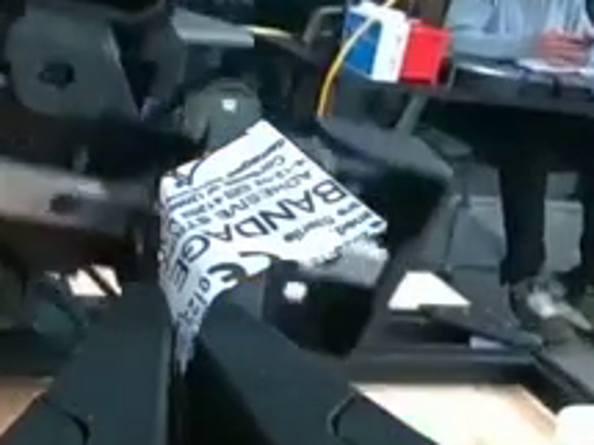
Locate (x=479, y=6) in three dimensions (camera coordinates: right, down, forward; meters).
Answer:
(0.593, -0.731, 3.165)

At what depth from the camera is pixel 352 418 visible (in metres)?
0.073

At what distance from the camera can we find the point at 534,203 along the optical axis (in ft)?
10.243

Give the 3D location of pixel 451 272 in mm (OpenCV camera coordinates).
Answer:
(514, 168, 3329)

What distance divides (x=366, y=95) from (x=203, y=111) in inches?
96.69

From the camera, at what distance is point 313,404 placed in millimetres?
75

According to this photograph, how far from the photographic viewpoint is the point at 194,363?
0.087 meters

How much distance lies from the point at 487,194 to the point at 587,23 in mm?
747

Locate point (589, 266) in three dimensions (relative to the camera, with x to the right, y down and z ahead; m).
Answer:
(0.933, 0.137, 3.239)

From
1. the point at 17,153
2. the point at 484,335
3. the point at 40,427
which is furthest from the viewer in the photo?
the point at 484,335

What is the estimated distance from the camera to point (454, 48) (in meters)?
2.916

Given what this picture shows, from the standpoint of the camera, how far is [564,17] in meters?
3.214

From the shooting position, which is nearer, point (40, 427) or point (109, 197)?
point (40, 427)

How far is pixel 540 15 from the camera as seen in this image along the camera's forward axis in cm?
317.4

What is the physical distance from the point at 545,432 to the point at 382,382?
0.100 m

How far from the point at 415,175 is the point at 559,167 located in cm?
303.8

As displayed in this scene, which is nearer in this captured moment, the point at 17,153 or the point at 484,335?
the point at 17,153

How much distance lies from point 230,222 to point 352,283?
0.299ft

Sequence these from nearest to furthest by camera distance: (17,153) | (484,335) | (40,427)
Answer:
(40,427), (17,153), (484,335)

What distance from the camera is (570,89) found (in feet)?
8.687

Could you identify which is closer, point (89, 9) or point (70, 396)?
point (70, 396)

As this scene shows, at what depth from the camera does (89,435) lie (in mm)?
66
